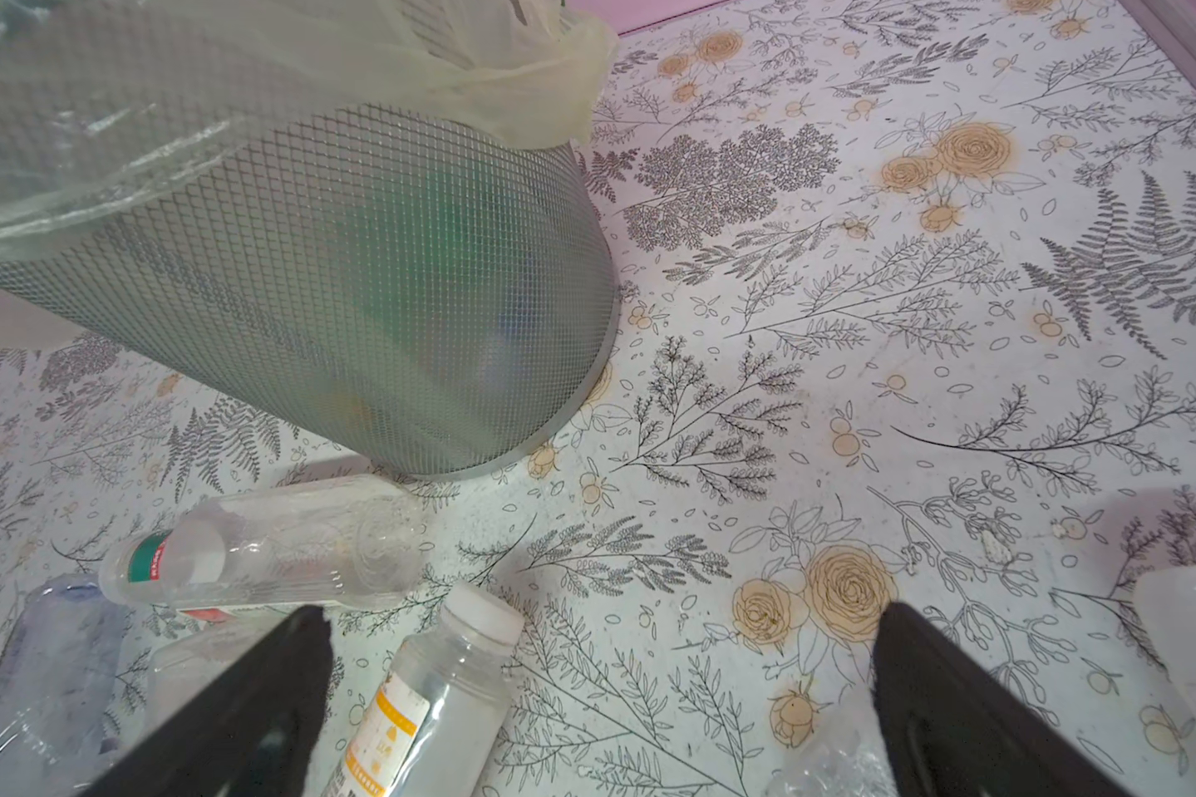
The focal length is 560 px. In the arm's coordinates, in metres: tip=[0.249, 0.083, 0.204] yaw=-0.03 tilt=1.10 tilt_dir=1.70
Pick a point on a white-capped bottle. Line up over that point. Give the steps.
White-capped bottle: pixel (438, 686)
Where the gripper would land: (737, 711)
Gap right in the image ≈ -0.122 m
Gap up in the image ≈ 0.006 m
Image right, in the arm's axes = (cos(yaw), sin(yaw)) = (cos(-0.03), sin(-0.03)) = (1.000, -0.030)
Image up, in the arm's axes = (-sin(yaw), cos(yaw)) = (0.030, 1.000)
Move = gap right × image right + gap up × image up = -0.122 × (1.000, -0.030) + 0.006 × (0.030, 1.000) = (-0.122, 0.010) m
Target = tip + move = (0.249, 0.083) + (-0.122, 0.010) = (0.127, 0.093) m
Length of the move = √((-0.122)² + 0.010²) = 0.122 m
Lined up before moving (within 0.02 m)? 0.122 ≥ 0.02, so no
